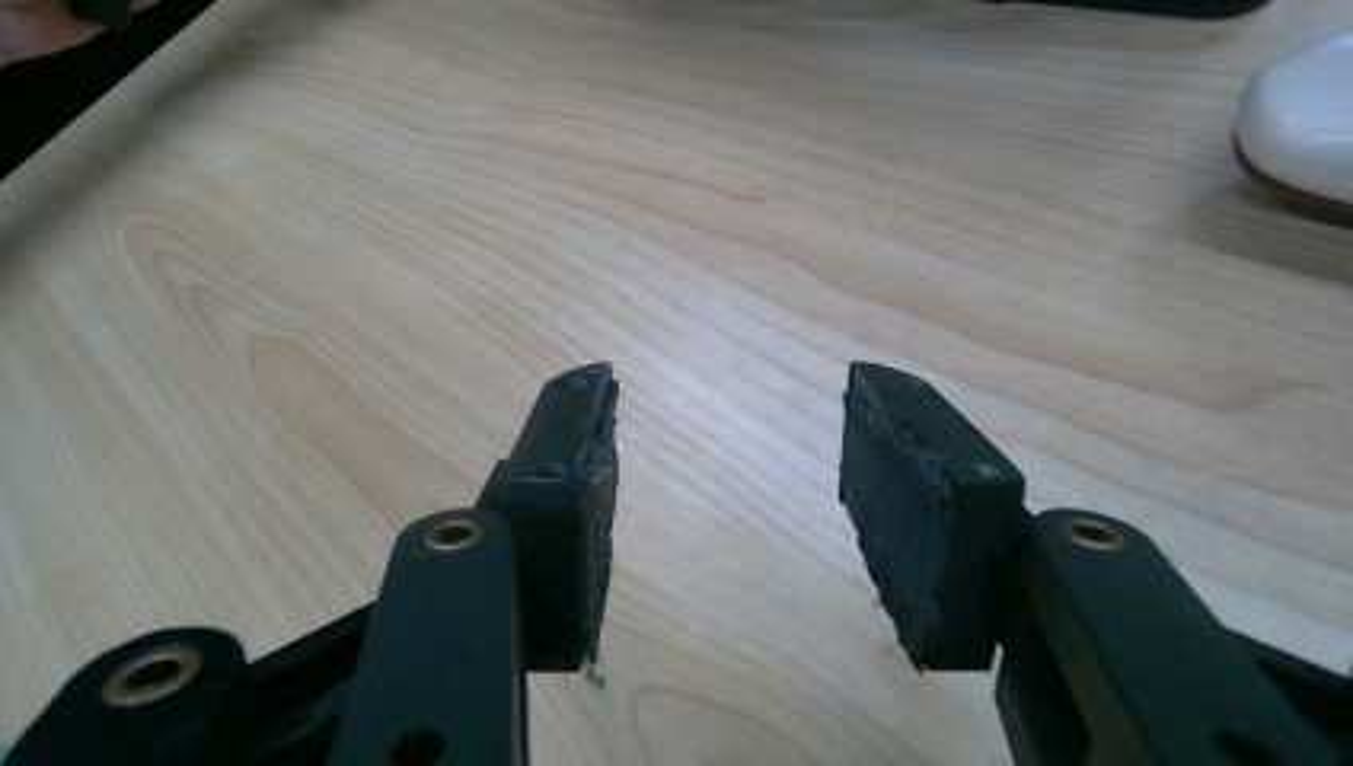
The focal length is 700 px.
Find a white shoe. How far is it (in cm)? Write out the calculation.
Pixel: (1293, 126)
Edge pixels: (1293, 55), (1293, 196)
Span in pixels = 196 − 55 = 141 px
Actual span ≈ 2.9 cm
Distance from the camera = focal length × actual span / span in pixels = 700 × 2.9 / 141 = 14.4 cm
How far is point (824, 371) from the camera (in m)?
0.174
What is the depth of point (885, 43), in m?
0.228
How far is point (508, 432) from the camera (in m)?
0.197
